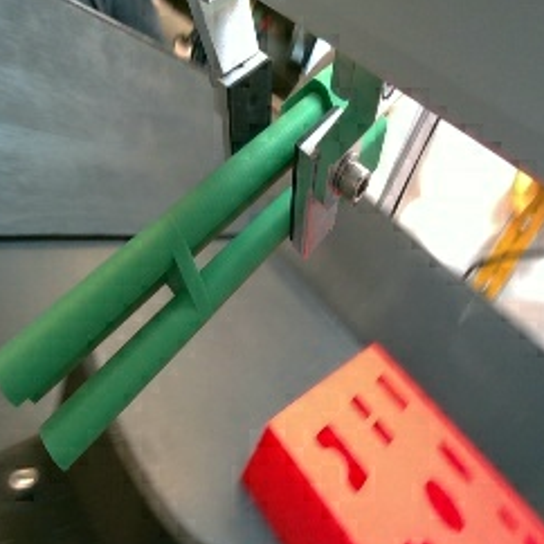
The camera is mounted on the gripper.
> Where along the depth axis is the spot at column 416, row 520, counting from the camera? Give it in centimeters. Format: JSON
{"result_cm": 26.7}
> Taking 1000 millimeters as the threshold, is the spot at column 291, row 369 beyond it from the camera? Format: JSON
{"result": false}
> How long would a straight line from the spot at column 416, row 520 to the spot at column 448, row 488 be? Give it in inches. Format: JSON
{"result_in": 2.8}
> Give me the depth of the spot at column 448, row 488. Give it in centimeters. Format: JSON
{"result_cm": 31.7}
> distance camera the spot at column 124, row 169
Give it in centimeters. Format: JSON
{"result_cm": 41.5}
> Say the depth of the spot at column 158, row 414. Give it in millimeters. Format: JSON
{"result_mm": 275}
